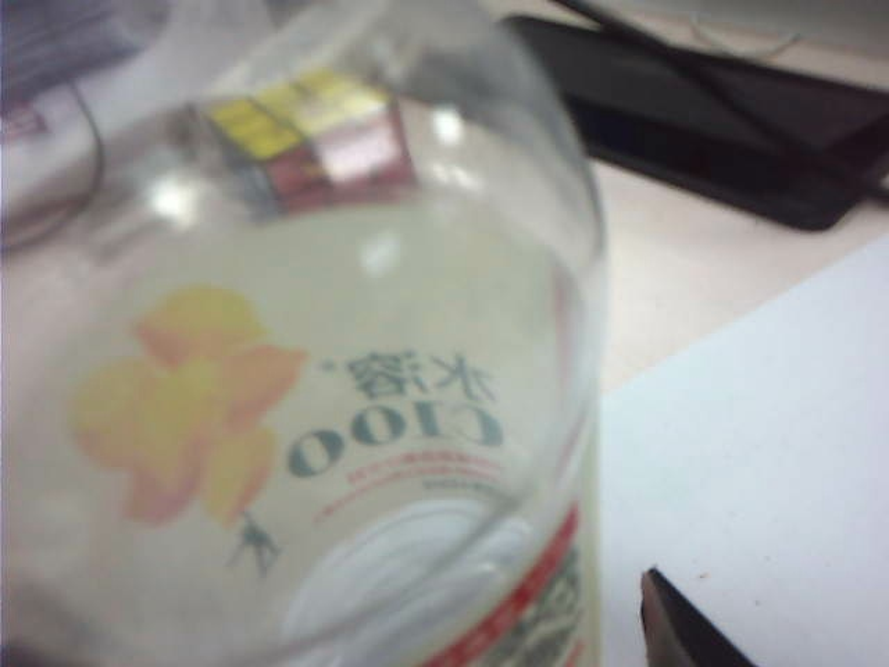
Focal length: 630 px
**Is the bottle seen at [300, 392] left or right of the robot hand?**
Relative to the gripper, the bottle seen at [300, 392] is on the left.

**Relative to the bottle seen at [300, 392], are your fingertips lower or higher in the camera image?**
The fingertips are lower in the camera image.

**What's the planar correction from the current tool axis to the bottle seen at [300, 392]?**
The sideways and vertical offset from the gripper's axis to the bottle seen at [300, 392] is 4.1 centimetres to the left and 3.9 centimetres down.

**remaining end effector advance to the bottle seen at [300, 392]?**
The forward distance from the fingertips along the approach axis to the bottle seen at [300, 392] is 9.8 centimetres.

